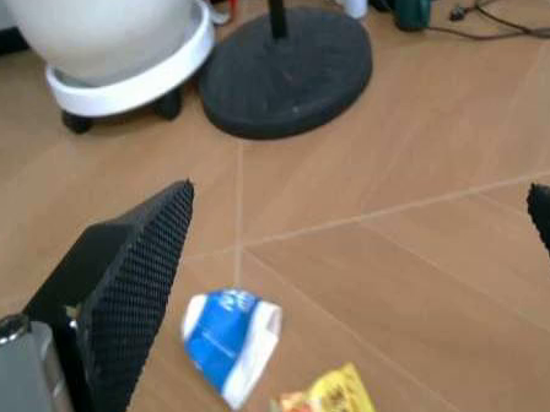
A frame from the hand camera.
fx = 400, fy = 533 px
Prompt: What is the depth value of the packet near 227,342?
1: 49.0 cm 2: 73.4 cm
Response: 1

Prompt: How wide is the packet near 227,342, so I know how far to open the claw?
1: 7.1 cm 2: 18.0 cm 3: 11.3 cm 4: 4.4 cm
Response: 3

